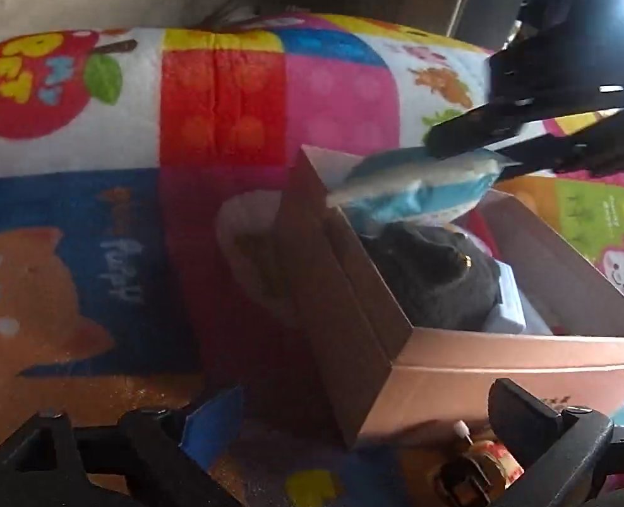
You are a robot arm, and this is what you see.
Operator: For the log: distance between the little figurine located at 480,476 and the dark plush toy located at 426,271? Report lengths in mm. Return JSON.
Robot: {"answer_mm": 101}
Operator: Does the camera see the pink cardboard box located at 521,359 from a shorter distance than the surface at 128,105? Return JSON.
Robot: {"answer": true}
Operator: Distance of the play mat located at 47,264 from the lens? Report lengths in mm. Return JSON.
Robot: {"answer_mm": 238}
